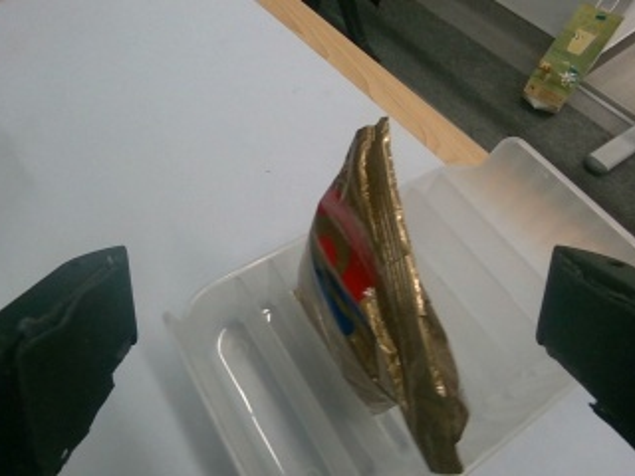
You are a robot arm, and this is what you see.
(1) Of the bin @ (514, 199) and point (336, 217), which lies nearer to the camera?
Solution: point (336, 217)
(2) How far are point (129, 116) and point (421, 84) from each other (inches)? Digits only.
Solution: 46.1
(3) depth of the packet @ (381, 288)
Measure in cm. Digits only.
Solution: 12.1
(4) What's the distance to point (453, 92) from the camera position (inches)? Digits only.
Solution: 53.7
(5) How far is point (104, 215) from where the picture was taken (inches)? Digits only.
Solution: 12.8
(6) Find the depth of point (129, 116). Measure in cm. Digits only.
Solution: 37.7
